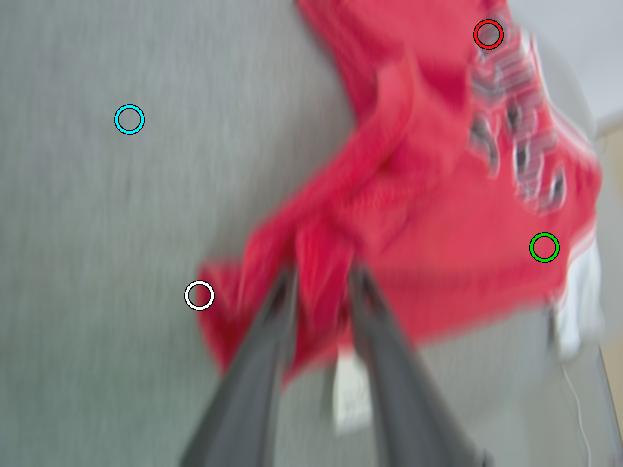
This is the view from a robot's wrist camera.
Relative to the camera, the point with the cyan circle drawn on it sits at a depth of 9.8 centimeters.
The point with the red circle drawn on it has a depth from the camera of 21.1 centimeters.
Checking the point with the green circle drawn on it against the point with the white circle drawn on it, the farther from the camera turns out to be the point with the green circle drawn on it.
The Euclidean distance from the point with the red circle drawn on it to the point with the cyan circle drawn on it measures 23.6 centimeters.
